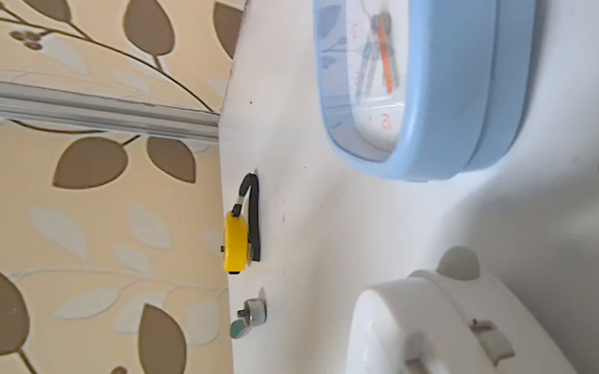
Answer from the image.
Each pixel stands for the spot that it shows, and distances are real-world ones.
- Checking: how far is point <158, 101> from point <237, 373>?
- 400 mm.
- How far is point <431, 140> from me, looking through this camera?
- 122 mm.
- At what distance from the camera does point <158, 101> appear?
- 790 mm.
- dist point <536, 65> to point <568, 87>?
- 15 mm.
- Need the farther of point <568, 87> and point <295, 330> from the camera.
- Point <295, 330>.
